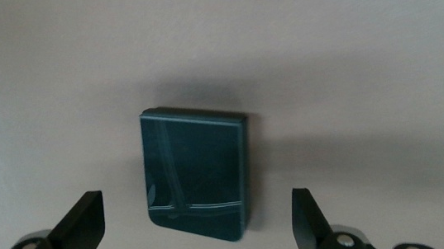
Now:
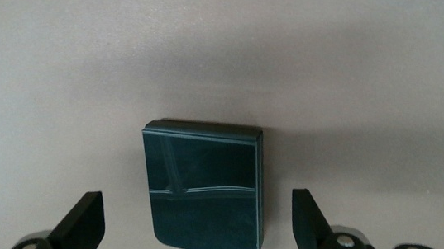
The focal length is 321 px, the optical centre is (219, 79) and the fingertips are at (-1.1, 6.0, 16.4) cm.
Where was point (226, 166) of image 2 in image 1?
[214, 147]
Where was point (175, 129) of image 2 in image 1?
[169, 114]
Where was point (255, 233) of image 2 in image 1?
[240, 212]
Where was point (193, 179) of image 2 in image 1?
[185, 160]
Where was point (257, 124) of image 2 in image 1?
[243, 111]
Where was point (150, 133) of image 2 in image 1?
[146, 118]
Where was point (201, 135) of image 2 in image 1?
[191, 119]
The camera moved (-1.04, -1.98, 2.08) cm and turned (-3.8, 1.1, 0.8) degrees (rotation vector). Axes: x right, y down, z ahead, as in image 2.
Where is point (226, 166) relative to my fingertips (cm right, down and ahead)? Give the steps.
Same point in image 1: (214, 147)
Lens distortion: small
With the camera's turn undone = (214, 147) rotated by (3.8, -1.1, -0.8) degrees = (209, 125)
Parallax in y = 125 - 166 = -41 px
Pixels from centre = 125 - 79 = 46 px
Depth = (focal length * move down - pixels from centre * move ahead) / parallax = (321 * (-1.98) - 46 * 2.08) / (-41) = (-635.58 - 95.68) / (-41) = -731.26 / (-41) = 17.8 cm
Right of the camera = (x - centre x) * depth / focal length = (226 - 219) * 17.8 / 321 = 0.4 cm
Down from the camera = (y - centre y) * depth / focal length = (166 - 79) * 17.8 / 321 = 4.8 cm
Offset = (right, down, depth) - fingertips = (0.4, 4.8, 17.8) - (-1.1, 6.0, 16.4) = (1.5, -1.2, 1.4) cm
Is that point where the fingertips would close? no
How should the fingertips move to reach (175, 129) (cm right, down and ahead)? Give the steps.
Same point in image 1: (169, 114)
Lens distortion: small
With the camera's turn undone = (169, 114) rotated by (3.8, -1.1, -0.8) degrees = (163, 93)
Parallax in y = 93 - 129 = -36 px
Pixels from centre = 93 - 79 = 14 px
Depth = (focal length * move down - pixels from centre * move ahead) / parallax = (321 * (-1.98) - 14 * 2.08) / (-36) = (-635.58 - 29.12) / (-36) = -664.7 / (-36) = 18.5 cm
Right of the camera = (x - centre x) * depth / focal length = (175 - 219) * 18.5 / 321 = -2.5 cm
Down from the camera = (y - centre y) * depth / focal length = (129 - 79) * 18.5 / 321 = 2.9 cm
Offset = (right, down, depth) - fingertips = (-2.5, 2.9, 18.5) - (-1.1, 6.0, 16.4) = (-1.4, -3.1, 2.1) cm
Is that point where the fingertips would close? no
